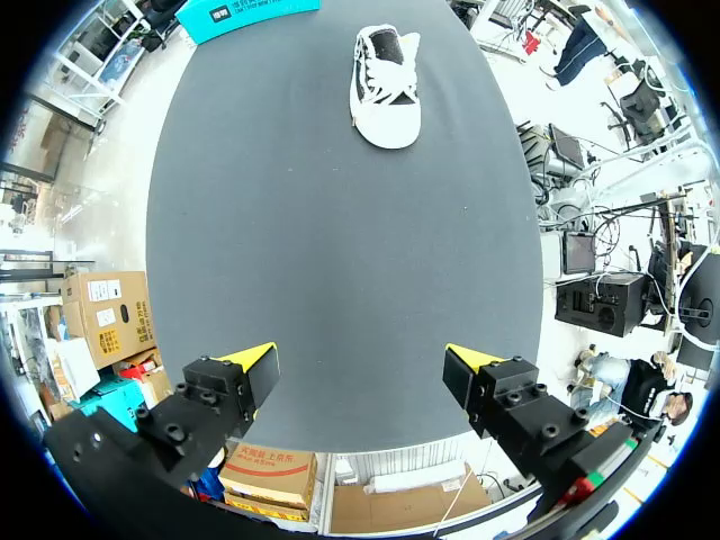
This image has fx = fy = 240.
From this vantage point, how far off is the table near (x=338, y=259)? Give it in millimeters. Just the number. -> 311
Report the point-to-point distance between the point at (x=173, y=204) and the point at (x=342, y=327). Give it in millimeters. Just the number. -> 353
does the shoe near (x=386, y=89) sit further than 500 mm away from the lens -> No.
quick q: the point at (x=385, y=95) under 400 mm from the cam? -> Yes.
